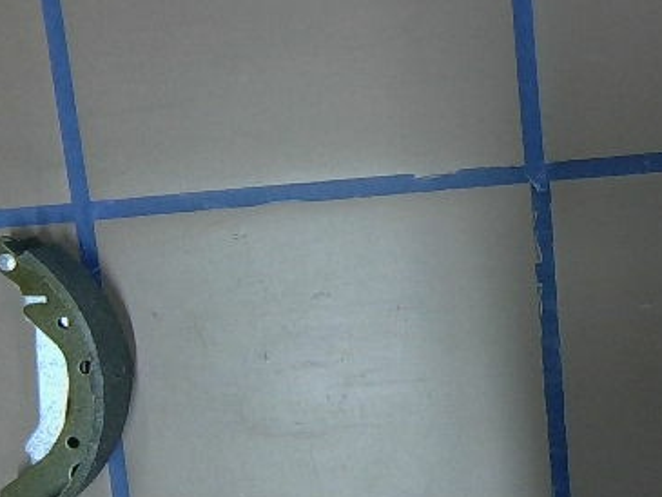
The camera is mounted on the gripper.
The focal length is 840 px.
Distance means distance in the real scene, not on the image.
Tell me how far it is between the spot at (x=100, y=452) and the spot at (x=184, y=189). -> 145 mm.
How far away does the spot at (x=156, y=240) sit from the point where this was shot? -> 456 mm.
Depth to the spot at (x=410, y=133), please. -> 427 mm.
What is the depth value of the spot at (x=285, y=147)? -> 438 mm.
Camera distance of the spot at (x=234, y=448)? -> 464 mm.
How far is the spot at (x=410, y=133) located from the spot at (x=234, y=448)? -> 194 mm.
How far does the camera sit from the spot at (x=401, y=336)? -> 441 mm.
